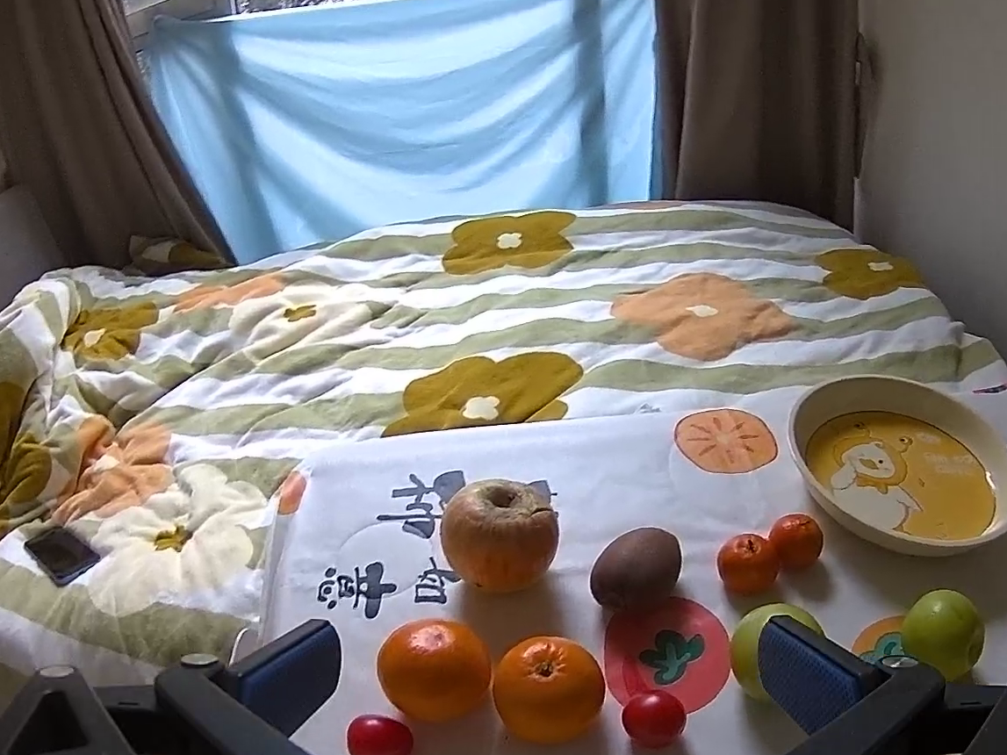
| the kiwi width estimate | 0.057m |
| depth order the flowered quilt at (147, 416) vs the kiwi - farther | the flowered quilt |
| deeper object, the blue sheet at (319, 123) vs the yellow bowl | the blue sheet |
